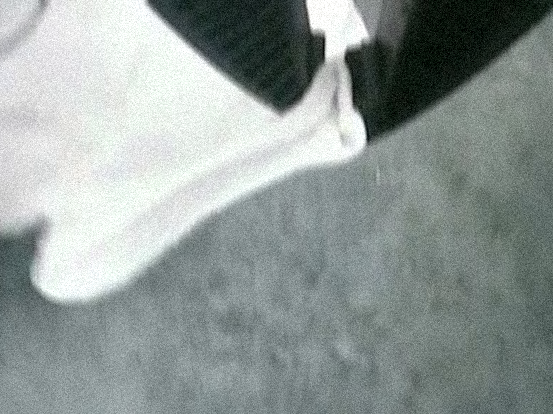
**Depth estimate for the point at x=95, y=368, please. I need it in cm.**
The camera is 19.6 cm from the point at x=95, y=368.

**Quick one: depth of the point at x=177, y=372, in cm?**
Maybe 19.4 cm.

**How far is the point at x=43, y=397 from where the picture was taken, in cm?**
It's about 19.2 cm away.

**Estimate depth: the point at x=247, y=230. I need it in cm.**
Somewhere near 21.5 cm.

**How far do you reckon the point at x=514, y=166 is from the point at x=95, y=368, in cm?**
Estimated: 15.6 cm.

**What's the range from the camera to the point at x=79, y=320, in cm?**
Close to 20.3 cm.

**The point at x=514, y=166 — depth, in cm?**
I'd estimate 22.3 cm.

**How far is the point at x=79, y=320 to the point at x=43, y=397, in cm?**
Looks like 2.5 cm.

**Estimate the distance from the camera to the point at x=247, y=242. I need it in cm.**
Somewhere near 21.3 cm.

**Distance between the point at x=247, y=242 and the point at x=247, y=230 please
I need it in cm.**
It's about 0.5 cm.

